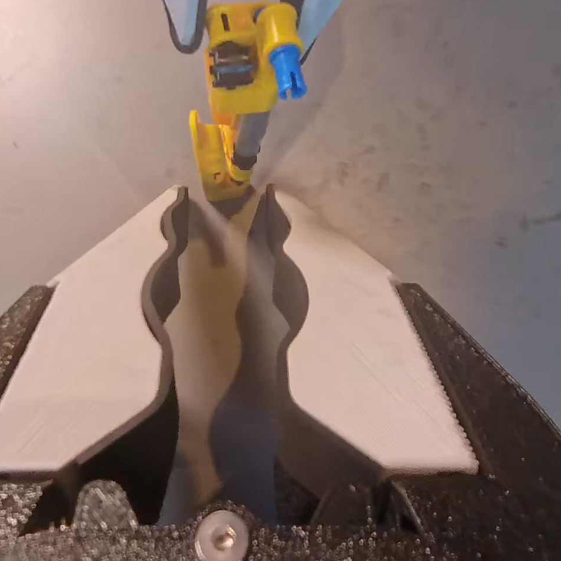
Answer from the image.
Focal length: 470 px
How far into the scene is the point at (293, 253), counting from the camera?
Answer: 10.5 centimeters.
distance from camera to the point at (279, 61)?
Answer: 8.0 centimeters.
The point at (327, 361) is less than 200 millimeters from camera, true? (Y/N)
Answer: Y.
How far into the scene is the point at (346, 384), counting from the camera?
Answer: 7.8 centimeters.
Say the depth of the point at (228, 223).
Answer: 15.2 centimeters.
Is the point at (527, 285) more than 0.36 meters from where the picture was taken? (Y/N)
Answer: N.
